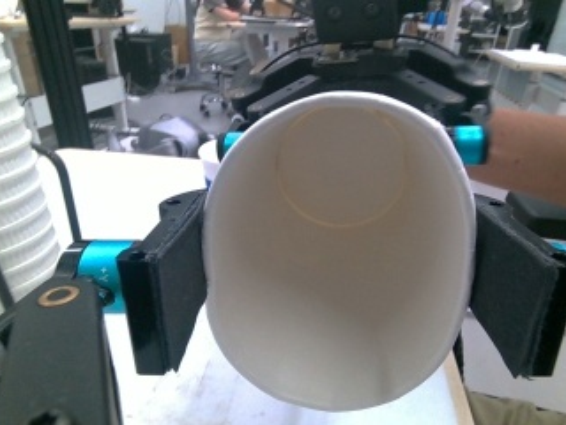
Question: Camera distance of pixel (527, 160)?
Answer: 0.287 meters

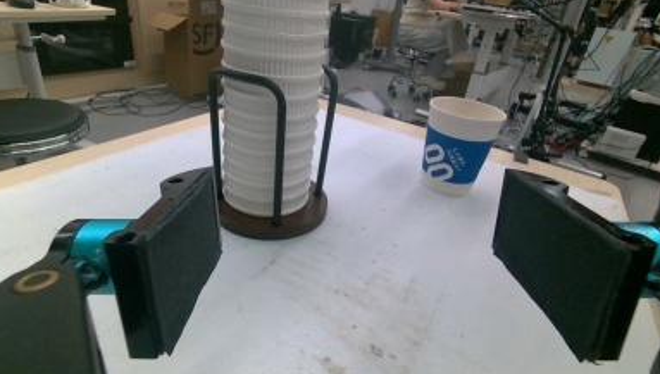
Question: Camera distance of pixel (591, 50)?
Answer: 4.039 meters

